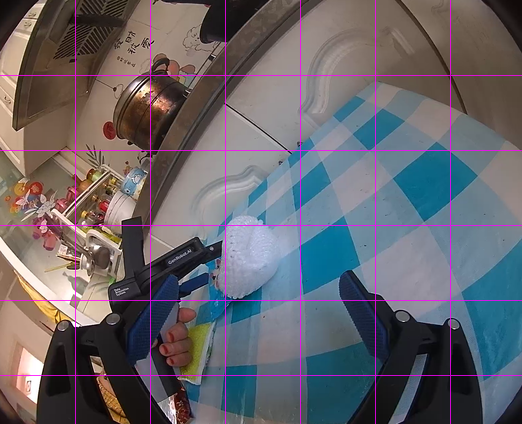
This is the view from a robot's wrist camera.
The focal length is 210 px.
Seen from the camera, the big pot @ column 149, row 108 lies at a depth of 47 cm.
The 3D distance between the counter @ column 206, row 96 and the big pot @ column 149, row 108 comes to 30 cm.
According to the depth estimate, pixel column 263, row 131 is 36 cm from the camera.
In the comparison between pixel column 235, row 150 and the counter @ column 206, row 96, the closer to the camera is the counter @ column 206, row 96.
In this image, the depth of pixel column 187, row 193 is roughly 45 cm.
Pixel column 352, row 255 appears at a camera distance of 15 cm.
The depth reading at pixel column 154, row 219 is 50 cm.
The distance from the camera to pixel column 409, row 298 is 9 cm.
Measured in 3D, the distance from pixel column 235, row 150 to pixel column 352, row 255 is 31 cm.
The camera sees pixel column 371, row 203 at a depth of 16 cm.
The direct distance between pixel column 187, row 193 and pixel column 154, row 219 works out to 14 cm.
